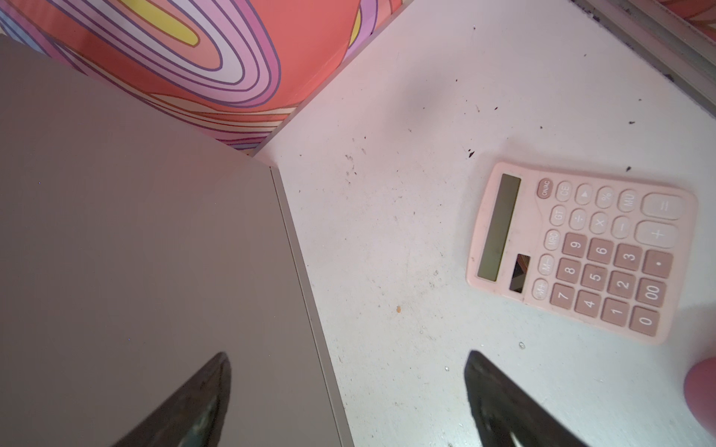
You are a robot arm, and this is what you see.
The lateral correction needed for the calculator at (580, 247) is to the right.
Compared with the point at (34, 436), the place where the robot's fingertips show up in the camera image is higher.
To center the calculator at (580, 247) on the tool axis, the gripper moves 21 centimetres right and 3 centimetres down.
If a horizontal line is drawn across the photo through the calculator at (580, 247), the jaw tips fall below it.
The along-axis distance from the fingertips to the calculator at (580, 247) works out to 12 centimetres.
